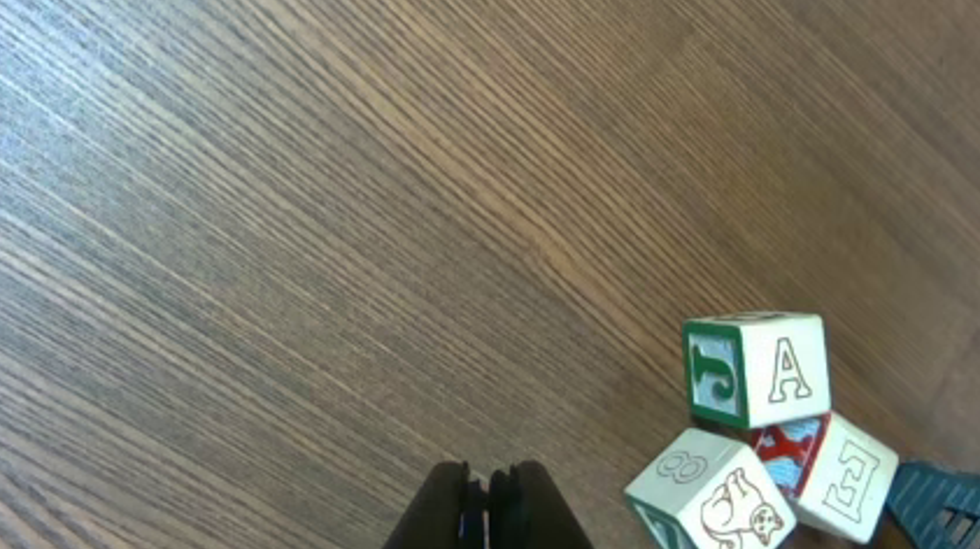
Operator: The gripper tips — how far from the lettered cube at x=706, y=498? No need to be exact.
Robot: 13cm
